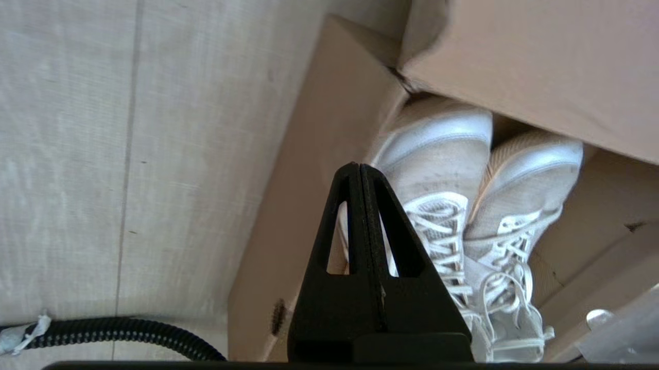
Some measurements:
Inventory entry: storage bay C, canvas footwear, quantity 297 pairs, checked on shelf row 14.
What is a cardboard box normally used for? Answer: It is used for storing, packing or carrying things.
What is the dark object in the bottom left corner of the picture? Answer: It is a black, ridged tube or cable with something whitish wrapped at one end.
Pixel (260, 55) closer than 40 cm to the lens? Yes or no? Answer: yes
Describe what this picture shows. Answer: A black gripper is held above an open cardboard box containing a pair of light-coloured lace-up shoes, with a pale wood-look surface to the left.
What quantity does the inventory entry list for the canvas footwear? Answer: 297 pairs
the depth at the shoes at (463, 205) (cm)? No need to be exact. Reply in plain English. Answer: In camera coordinates, the shoes at (463, 205) has a depth of 23 cm.
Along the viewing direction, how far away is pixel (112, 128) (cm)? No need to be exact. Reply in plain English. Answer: The depth of pixel (112, 128) is 24 cm.
